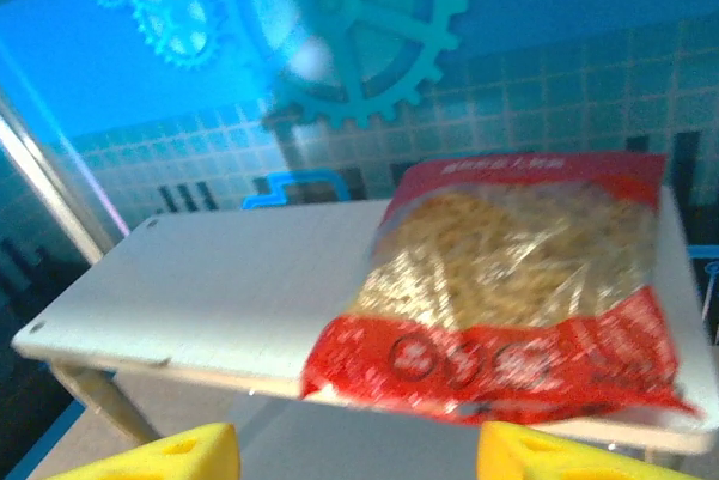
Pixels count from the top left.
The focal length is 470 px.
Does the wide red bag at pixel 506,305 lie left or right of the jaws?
Right.

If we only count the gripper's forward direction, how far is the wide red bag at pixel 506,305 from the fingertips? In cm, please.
Roughly 12.2cm.

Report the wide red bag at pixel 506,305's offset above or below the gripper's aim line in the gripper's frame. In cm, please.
Down 3.9cm.

